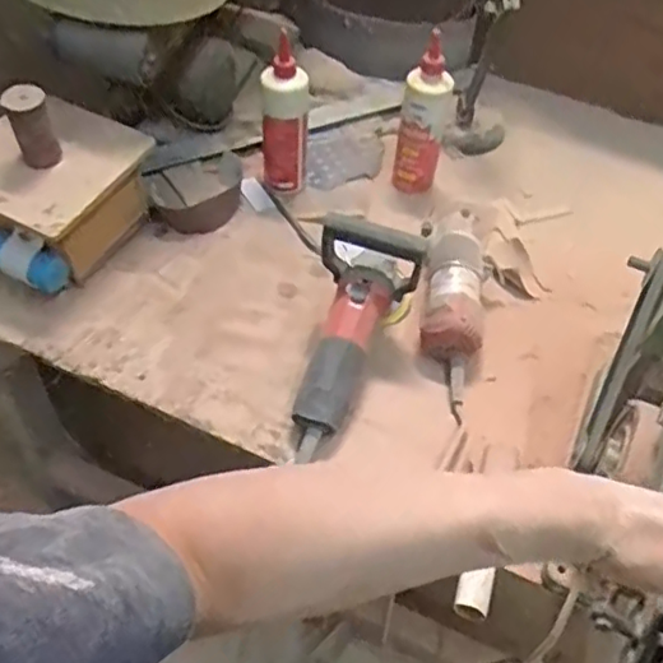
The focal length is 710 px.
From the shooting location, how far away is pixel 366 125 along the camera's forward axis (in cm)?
116.1

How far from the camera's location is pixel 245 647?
4.372 feet

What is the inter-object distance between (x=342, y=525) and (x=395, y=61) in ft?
3.518

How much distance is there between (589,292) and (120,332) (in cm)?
62.9

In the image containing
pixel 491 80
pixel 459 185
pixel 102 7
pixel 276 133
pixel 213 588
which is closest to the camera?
pixel 213 588

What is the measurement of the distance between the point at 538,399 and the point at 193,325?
17.34 inches

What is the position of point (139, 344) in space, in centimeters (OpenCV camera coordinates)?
(-23.8, 1.7, 88.1)

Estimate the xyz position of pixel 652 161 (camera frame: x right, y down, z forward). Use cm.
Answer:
(53.8, -28.6, 119.1)

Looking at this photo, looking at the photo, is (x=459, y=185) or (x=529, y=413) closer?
(x=529, y=413)

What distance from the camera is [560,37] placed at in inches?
47.66

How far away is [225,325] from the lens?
92.1 cm

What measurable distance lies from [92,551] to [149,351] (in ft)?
1.991

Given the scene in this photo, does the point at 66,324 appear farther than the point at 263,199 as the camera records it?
No

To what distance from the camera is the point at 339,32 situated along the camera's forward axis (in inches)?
47.89

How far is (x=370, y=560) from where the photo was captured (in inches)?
14.30

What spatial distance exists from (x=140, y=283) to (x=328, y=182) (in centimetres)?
33.0

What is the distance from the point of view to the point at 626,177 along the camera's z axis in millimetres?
1163

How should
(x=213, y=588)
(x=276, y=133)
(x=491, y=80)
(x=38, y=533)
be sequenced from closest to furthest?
(x=38, y=533) < (x=213, y=588) < (x=276, y=133) < (x=491, y=80)

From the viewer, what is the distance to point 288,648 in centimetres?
133.1

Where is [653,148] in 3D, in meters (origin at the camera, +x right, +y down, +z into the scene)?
(0.550, -0.313, 1.213)

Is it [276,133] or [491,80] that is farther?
[491,80]

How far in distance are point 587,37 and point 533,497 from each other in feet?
3.527

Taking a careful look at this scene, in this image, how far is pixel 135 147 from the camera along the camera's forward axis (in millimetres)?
870
